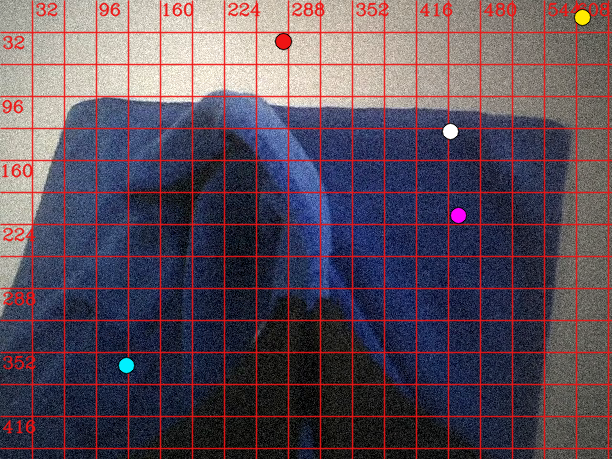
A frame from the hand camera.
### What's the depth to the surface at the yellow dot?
approx. 197 mm

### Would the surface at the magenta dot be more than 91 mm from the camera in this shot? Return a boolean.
true

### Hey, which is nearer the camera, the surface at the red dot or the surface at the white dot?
the surface at the white dot

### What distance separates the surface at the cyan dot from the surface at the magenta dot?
approx. 166 mm

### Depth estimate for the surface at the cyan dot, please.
approx. 224 mm

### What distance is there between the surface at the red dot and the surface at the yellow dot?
approx. 140 mm

